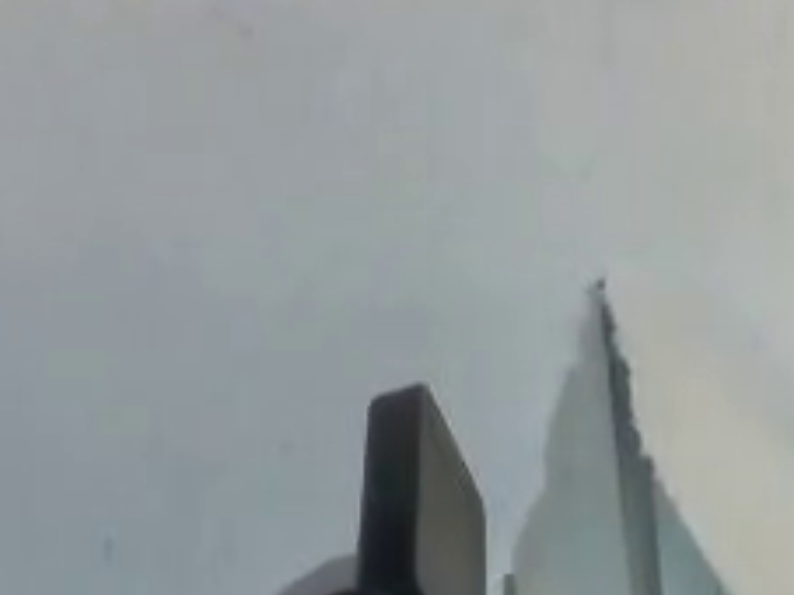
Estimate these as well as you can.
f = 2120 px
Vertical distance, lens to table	0.410 meters.
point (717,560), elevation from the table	0.000 meters.
